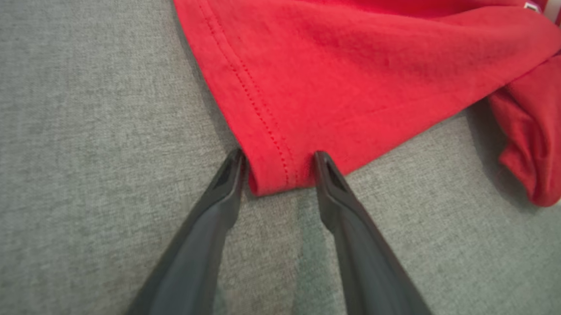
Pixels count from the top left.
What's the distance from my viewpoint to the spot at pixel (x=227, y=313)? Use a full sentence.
In camera coordinates, the spot at pixel (x=227, y=313) has a depth of 7.9 centimeters.

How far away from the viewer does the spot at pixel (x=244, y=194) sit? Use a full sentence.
The spot at pixel (x=244, y=194) lies at roughly 9.7 centimeters from the camera.

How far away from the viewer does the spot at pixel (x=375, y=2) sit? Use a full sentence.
Measured from the camera, the spot at pixel (x=375, y=2) is 15.7 centimeters away.

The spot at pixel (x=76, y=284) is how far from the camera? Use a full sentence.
The spot at pixel (x=76, y=284) lies at roughly 6.9 centimeters from the camera.

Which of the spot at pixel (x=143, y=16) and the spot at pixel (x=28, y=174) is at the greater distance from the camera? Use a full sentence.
As for the spot at pixel (x=143, y=16) and the spot at pixel (x=28, y=174), the farther away is the spot at pixel (x=143, y=16).

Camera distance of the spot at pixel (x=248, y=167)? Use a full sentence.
The z-distance from the camera to the spot at pixel (x=248, y=167) is 10.1 centimeters.

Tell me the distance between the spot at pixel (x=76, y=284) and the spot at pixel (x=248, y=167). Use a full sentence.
In the real scene, the spot at pixel (x=76, y=284) and the spot at pixel (x=248, y=167) are separated by 6.7 centimeters, point to point.

